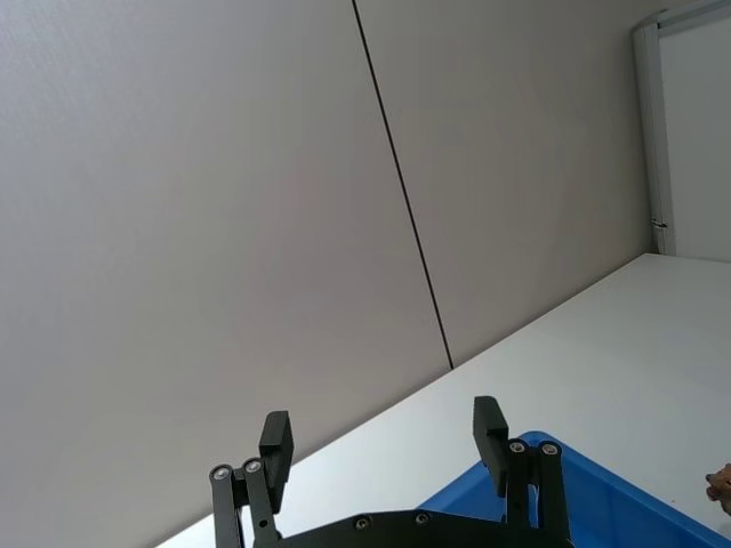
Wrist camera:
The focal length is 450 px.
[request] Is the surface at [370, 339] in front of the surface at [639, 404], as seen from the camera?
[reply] nope
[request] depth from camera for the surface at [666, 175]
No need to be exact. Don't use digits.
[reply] sixty-seven centimetres
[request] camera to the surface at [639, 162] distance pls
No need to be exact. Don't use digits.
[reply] seventy-one centimetres
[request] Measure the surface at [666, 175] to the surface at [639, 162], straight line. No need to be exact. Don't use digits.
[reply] five centimetres
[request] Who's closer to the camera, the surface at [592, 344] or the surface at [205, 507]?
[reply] the surface at [205, 507]
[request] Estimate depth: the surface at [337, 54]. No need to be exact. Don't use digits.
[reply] forty-eight centimetres
